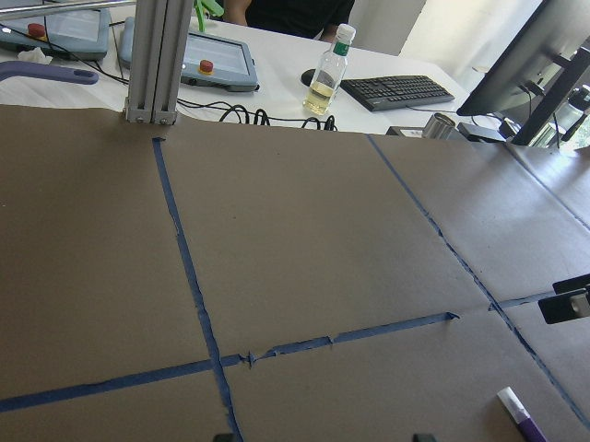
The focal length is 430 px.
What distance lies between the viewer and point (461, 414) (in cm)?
44.1

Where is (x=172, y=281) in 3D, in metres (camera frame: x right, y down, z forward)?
(-0.127, 0.060, 0.444)

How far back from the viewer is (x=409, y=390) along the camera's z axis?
1.450 ft

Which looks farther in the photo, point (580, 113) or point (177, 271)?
point (580, 113)

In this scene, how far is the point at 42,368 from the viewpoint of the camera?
1.128 ft

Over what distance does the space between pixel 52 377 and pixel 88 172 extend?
0.844 ft

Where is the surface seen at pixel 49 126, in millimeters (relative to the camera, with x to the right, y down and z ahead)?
(-314, -124, 546)

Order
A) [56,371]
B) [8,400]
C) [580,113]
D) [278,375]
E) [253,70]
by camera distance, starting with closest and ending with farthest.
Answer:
[8,400] → [56,371] → [278,375] → [253,70] → [580,113]

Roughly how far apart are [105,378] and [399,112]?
1062 millimetres

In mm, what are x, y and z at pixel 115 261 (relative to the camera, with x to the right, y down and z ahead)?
(-183, 39, 438)

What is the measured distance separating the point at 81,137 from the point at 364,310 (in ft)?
1.37

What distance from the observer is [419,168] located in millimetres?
795

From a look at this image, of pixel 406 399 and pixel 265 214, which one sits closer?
pixel 406 399

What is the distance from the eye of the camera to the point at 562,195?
0.92m

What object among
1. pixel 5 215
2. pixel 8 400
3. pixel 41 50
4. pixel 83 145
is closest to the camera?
pixel 8 400

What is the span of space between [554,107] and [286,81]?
2.218ft

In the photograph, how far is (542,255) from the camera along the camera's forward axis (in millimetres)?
716

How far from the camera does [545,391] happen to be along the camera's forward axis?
500mm

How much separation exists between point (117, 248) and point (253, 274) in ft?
0.48

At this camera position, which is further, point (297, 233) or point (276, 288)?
point (297, 233)

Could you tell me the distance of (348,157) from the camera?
0.74 m

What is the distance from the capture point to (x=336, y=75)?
3.240ft

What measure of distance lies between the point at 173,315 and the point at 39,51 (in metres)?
0.65
